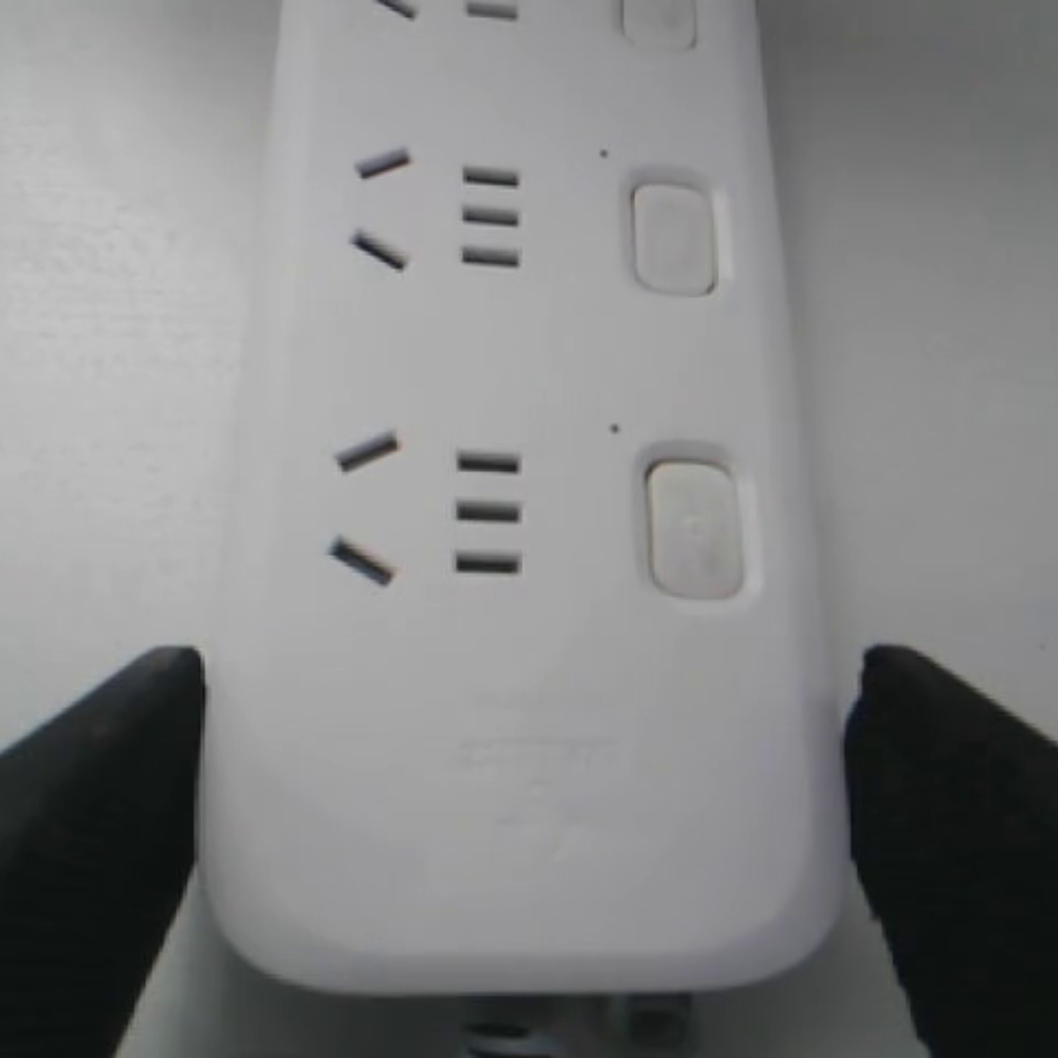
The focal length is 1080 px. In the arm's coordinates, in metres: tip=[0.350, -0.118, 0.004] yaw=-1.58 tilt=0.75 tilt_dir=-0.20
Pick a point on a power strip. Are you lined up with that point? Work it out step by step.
Power strip: pixel (521, 739)
Spot straight below the gripper: (540, 769)
Offset right in the image: about -0.005 m
Offset up in the image: about 0.001 m
Image right, in the arm's axes = (cos(yaw), sin(yaw)) = (cos(-1.58), sin(-1.58)) = (-0.009, -1.000)
Image up, in the arm's axes = (-sin(yaw), cos(yaw)) = (1.000, -0.009)
Move = offset right * image right + offset up * image up = -0.005 * (-0.009, -1.000) + 0.001 * (1.000, -0.009) = (0.001, 0.005) m
Goal = tip + move = (0.350, -0.118) + (0.001, 0.005) = (0.351, -0.113) m
Distance to move = sqrt(0.001^2 + 0.005^2) = 0.005 m
Lined up (within 0.02 m)? 0.005 < 0.02, so yes
